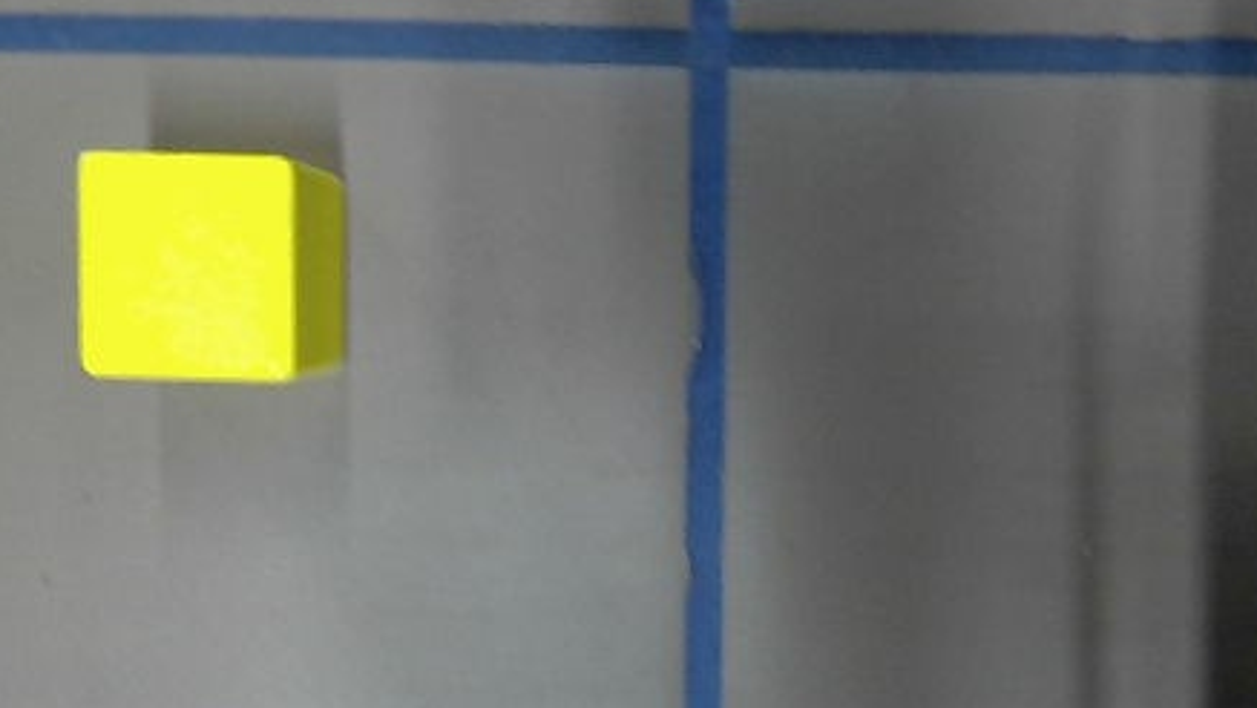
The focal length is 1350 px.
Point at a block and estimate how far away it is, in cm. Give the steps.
Pixel: (211, 254)
Endpoints: (81, 267), (343, 267)
Size in pixels = 343 − 81 = 262 px
Real size ≈ 6.4 cm
Distance from the camera = focal length × real size ÷ size in pixels = 1350 × 6.4 ÷ 262 = 33.0 cm
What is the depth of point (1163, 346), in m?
0.358
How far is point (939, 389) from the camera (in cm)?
36.0
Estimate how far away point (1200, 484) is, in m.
0.361
